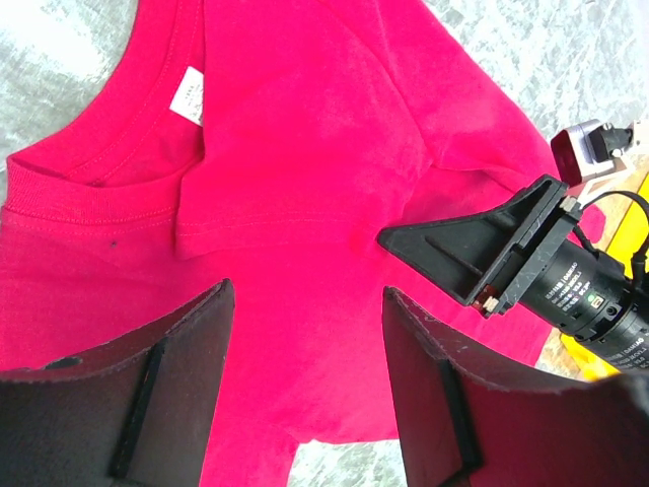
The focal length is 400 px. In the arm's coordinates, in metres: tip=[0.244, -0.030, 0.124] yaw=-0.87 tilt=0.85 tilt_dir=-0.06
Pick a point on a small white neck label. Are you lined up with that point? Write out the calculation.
Small white neck label: at (188, 98)
Where the gripper would land if lowered straight down: (200, 232)
Gap right in the image ≈ 0.000 m
Gap up in the image ≈ 0.072 m
Image right, in the arm's axes = (cos(yaw), sin(yaw)) = (cos(-0.87), sin(-0.87)) = (0.645, -0.764)
Image up, in the arm's axes = (-sin(yaw), cos(yaw)) = (0.764, 0.645)
Move = gap right × image right + gap up × image up = 0.000 × (0.645, -0.764) + 0.072 × (0.764, 0.645) = (0.055, 0.046) m
Target = tip + move = (0.244, -0.030) + (0.055, 0.046) = (0.299, 0.016) m
Length of the move = √(0.055² + 0.046²) = 0.072 m
Lined up (within 0.02 m)? 0.072 ≥ 0.02, so no
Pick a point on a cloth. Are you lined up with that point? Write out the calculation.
Cloth: at (352, 122)
Where the gripper would land if lowered straight down: (200, 232)
Gap right in the image ≈ 0.112 m
Gap up in the image ≈ 0.061 m
Image right, in the arm's axes = (cos(yaw), sin(yaw)) = (cos(-0.87), sin(-0.87)) = (0.645, -0.764)
Image up, in the arm's axes = (-sin(yaw), cos(yaw)) = (0.764, 0.645)
Move = gap right × image right + gap up × image up = 0.112 × (0.645, -0.764) + 0.061 × (0.764, 0.645) = (0.119, -0.046) m
Target = tip + move = (0.244, -0.030) + (0.119, -0.046) = (0.363, -0.076) m
Length of the move = √(0.119² + (-0.046)²) = 0.128 m
Lined up (within 0.02 m)? 0.128 ≥ 0.02, so no
